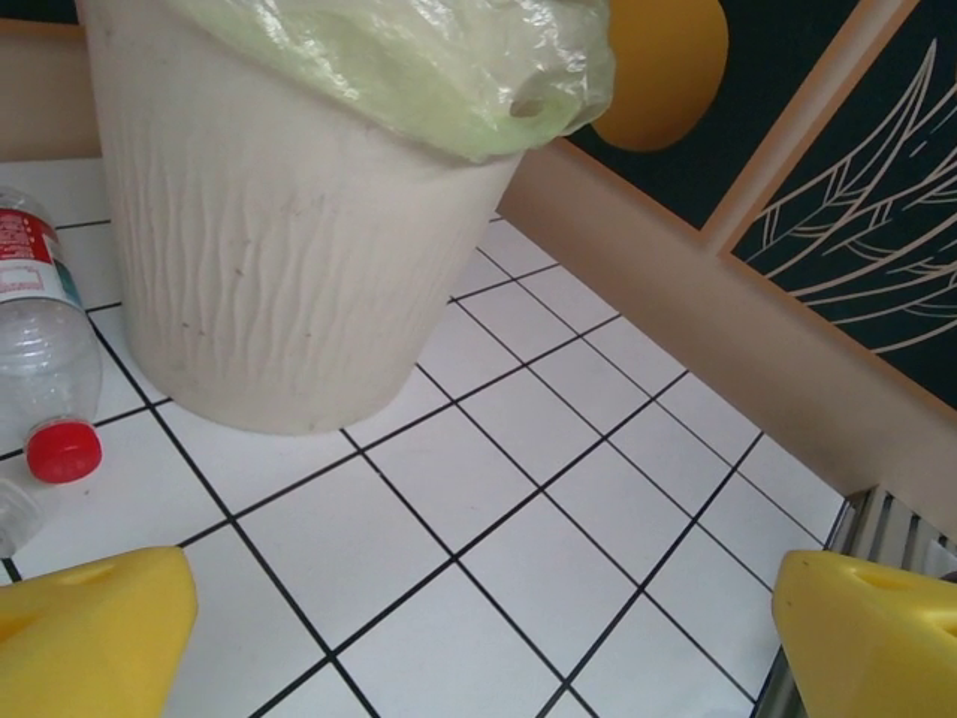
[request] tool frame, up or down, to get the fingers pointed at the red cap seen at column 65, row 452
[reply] down
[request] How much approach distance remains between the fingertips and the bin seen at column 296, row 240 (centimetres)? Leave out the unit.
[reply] 21.6
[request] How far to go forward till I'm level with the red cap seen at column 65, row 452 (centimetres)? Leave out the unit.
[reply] 17.9
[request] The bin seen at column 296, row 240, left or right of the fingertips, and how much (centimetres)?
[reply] 9.0 to the left
